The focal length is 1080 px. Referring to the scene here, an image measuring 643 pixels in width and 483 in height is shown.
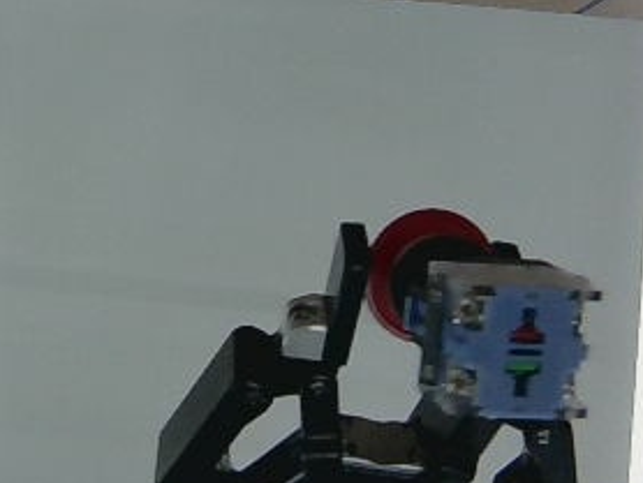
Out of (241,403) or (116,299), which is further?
(116,299)

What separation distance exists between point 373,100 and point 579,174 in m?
0.514

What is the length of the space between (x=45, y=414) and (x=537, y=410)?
8.083 ft

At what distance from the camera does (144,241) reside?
258.4 centimetres

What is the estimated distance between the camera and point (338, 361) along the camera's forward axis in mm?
333

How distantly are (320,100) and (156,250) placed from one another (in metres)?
0.538

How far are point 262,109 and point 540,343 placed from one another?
7.767 ft

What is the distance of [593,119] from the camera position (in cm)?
263.6

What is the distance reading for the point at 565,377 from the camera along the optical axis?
25.0cm

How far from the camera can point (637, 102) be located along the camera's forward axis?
8.662 feet

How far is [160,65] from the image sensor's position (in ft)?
8.410

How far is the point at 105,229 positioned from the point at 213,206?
270 millimetres

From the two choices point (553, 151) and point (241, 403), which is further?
point (553, 151)

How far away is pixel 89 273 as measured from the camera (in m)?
2.579

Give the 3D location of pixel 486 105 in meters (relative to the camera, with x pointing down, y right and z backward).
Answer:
(-0.328, 0.392, -2.619)

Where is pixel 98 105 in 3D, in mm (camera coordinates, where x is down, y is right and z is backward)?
(-330, -540, -2559)

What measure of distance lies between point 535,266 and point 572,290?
0.063 ft

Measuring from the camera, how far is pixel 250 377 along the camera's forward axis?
0.335 meters

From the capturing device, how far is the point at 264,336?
34.3cm

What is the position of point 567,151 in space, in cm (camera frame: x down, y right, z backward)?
(-21.7, 57.9, -263.5)
